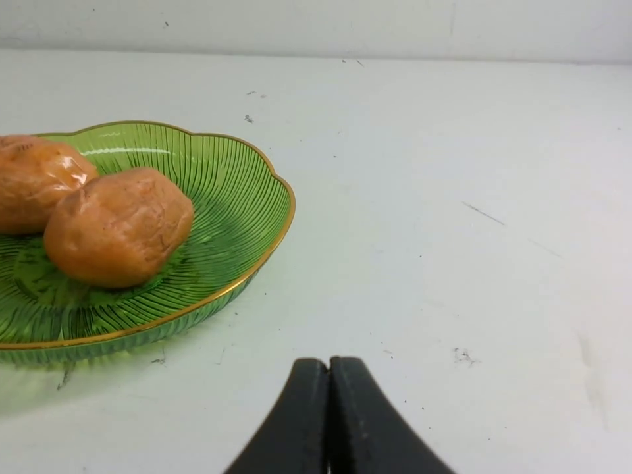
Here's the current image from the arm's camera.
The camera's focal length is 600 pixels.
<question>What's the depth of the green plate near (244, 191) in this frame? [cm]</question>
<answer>About 42.3 centimeters</answer>
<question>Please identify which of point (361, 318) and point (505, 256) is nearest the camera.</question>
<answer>Point (361, 318)</answer>
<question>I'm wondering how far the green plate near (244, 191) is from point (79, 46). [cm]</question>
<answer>About 46.6 centimeters</answer>
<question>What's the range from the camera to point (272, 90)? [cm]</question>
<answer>About 65.6 centimeters</answer>
